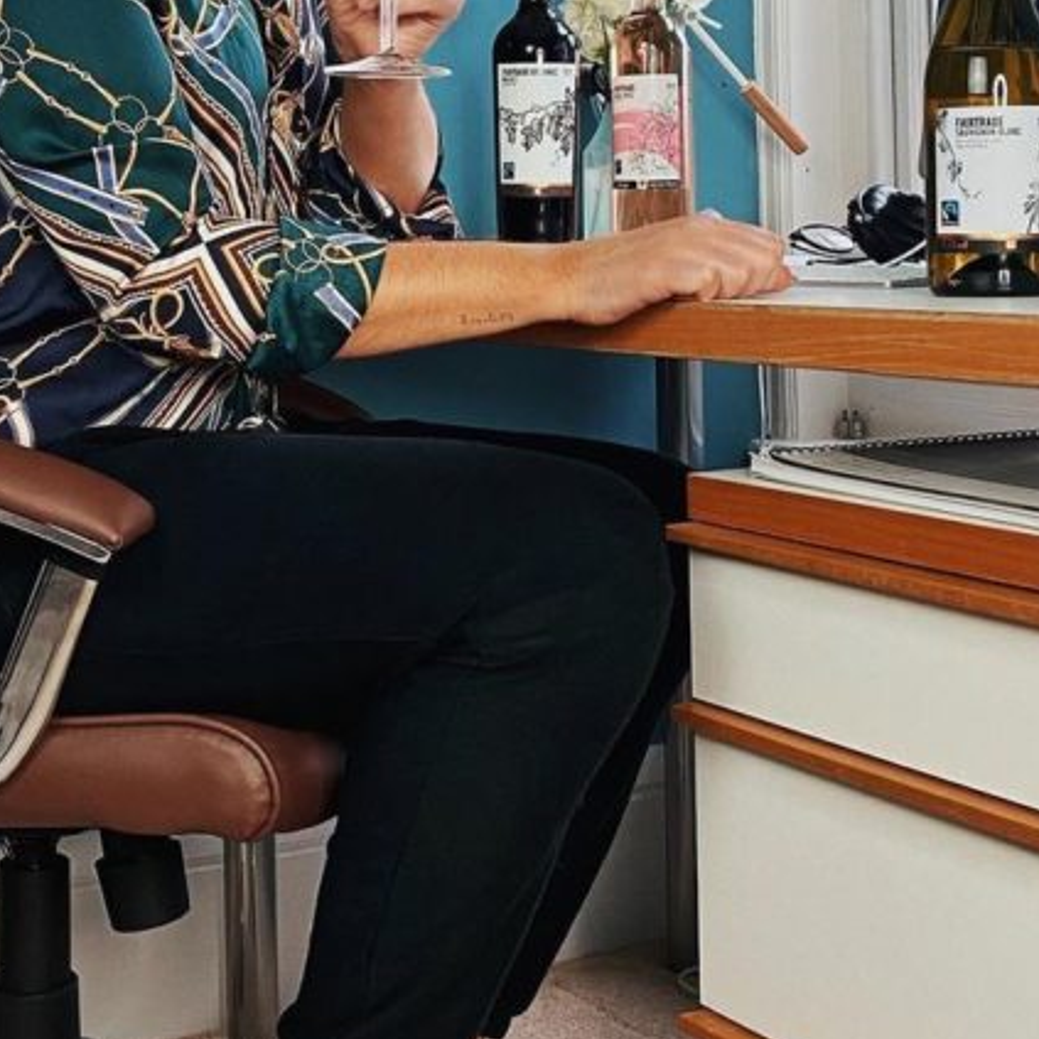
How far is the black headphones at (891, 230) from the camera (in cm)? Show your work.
Edge pixels: (844, 226), (929, 226)
Actual size ≈ 7.0 cm
Apparent size = 929 − 844 = 85 px
Focal length ≈ 2170 px
Depth = focal length × actual size ÷ apparent size = 2170 × 7.0 ÷ 85 = 178.7 cm
